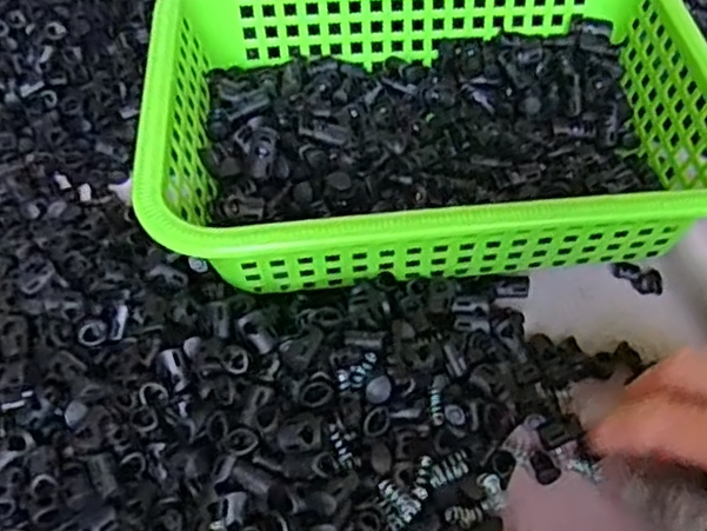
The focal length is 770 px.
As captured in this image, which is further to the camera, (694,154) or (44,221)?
(44,221)

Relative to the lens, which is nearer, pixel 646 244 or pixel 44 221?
pixel 646 244

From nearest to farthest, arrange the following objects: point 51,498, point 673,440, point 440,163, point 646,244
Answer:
1. point 673,440
2. point 51,498
3. point 646,244
4. point 440,163

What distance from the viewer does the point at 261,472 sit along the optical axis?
318 mm

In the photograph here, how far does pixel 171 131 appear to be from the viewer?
0.388 metres

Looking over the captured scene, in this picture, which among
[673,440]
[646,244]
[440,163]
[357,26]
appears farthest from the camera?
[357,26]

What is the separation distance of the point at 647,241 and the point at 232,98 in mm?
237

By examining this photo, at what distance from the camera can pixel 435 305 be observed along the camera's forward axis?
37.9 cm

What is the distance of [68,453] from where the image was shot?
352 mm

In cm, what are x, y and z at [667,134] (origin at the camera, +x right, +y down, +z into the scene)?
(18.0, -7.5, 42.5)

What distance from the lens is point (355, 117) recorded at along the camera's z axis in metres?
0.444

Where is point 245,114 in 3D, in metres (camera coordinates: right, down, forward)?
(-0.057, -0.082, 0.423)

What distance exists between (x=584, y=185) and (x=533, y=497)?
0.591ft

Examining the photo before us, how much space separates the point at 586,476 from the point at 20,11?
485 mm

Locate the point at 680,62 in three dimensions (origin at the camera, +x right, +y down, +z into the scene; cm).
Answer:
(18.5, -11.4, 41.6)

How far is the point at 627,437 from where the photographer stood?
0.959ft

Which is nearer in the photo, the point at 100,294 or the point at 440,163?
the point at 100,294

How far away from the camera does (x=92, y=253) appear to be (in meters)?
0.423

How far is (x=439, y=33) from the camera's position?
1.613ft

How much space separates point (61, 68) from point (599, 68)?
0.356 metres

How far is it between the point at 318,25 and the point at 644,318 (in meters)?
0.267

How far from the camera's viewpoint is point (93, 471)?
343mm

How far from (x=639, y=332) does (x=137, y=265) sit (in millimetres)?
261
